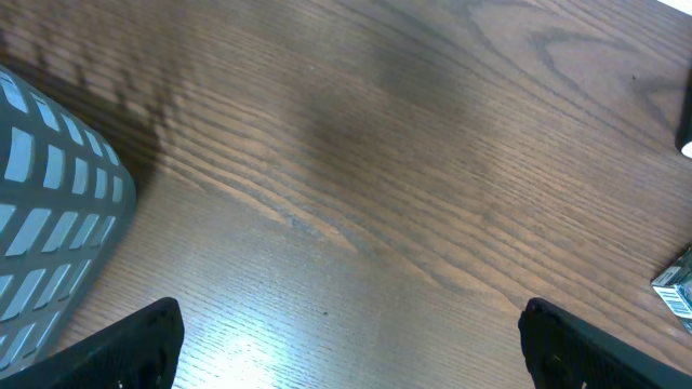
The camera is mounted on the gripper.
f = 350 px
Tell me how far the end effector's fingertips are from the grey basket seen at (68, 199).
around 18cm
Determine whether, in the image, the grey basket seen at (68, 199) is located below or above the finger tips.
above
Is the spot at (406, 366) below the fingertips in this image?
yes
